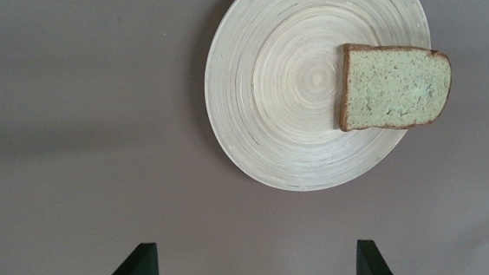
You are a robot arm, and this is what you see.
Q: Work out how much the end effector should move sideways and vertically to point at the plate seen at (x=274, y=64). Measure in cm. Use a full sentence.
A: The end effector points straight at the plate after shifting 0 cm to the right and 11 cm up.
Q: Figure out whether the bread seen at (x=395, y=86) lies left or right of the hand. Use a full sentence.
A: From the hand's current position, the bread seen at (x=395, y=86) is to the right.
Q: From the fingertips, how far forward (along the gripper axis) is the bread seen at (x=395, y=86) in cm? Use a full sentence.
A: The forward offset of the bread seen at (x=395, y=86) from the gripper's fingertips along the gripper's pointing direction is 28 cm.
